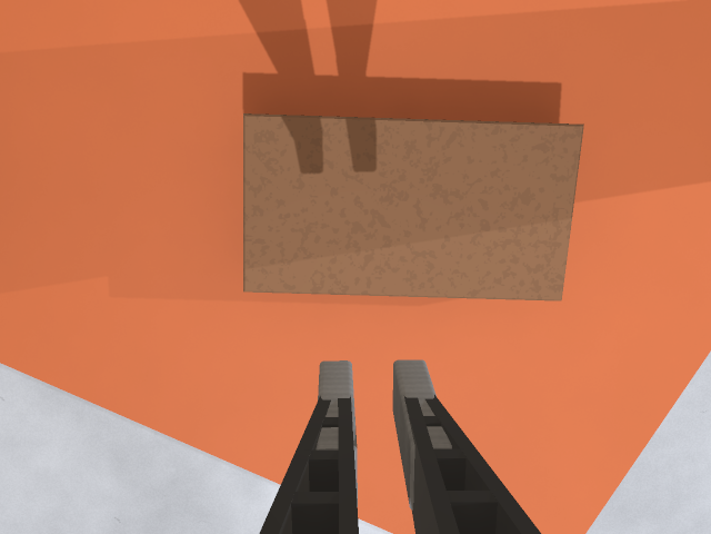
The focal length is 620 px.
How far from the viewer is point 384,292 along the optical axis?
23.9 centimetres

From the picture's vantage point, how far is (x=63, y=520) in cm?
28.7

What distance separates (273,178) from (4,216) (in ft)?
0.388

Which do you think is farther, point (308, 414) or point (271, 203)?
point (308, 414)

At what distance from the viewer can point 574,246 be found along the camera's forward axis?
265mm

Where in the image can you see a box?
(408, 206)

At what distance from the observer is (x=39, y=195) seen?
248 mm

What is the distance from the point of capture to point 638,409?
28.5 cm

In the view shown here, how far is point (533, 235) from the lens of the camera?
0.237 meters

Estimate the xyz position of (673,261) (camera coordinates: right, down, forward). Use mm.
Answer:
(135, -2, 269)

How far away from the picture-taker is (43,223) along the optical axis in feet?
0.824

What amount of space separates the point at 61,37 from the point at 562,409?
0.263 meters

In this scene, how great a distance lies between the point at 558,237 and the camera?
9.35 inches

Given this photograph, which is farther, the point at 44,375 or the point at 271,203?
the point at 44,375

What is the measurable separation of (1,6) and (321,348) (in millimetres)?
186

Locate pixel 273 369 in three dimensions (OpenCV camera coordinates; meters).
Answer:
(-0.036, 0.046, 0.272)

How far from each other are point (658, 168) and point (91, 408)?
0.265m
